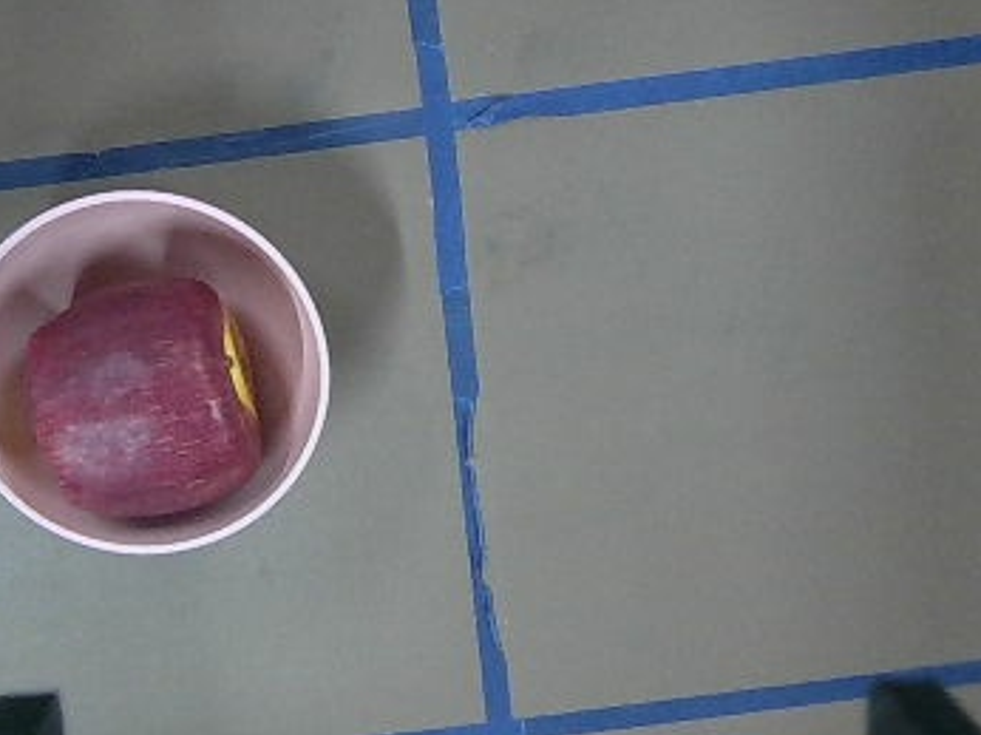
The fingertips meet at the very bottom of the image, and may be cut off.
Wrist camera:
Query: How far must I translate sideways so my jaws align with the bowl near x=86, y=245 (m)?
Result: left: 0.110m
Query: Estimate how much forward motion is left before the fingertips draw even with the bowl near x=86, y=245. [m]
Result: 0.300m
